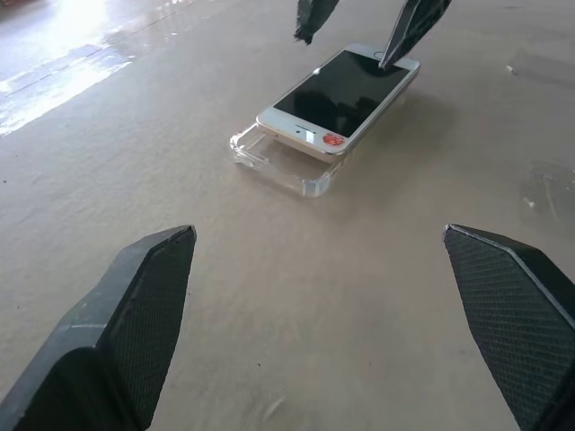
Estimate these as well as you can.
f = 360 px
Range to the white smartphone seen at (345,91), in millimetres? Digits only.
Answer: 216
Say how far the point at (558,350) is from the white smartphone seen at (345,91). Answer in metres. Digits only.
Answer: 0.185
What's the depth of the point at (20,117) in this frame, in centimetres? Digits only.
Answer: 22.2
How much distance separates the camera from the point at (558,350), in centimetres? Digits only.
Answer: 6.1
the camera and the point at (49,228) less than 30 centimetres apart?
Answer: Yes.
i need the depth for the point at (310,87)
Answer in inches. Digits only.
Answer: 8.7
